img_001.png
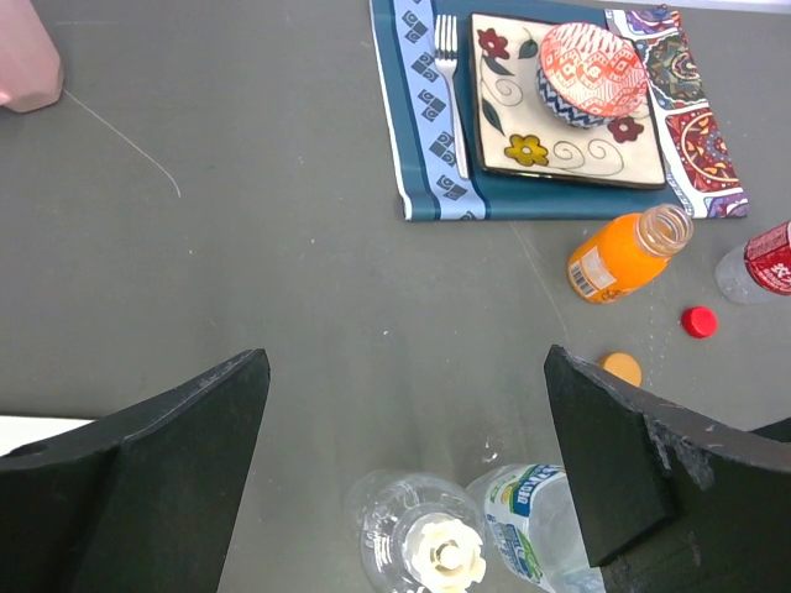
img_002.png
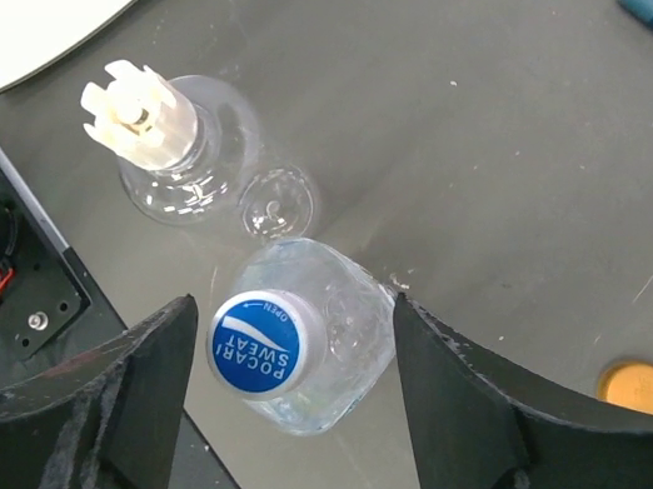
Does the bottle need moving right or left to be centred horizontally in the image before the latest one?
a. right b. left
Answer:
b.
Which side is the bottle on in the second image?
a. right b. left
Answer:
b.
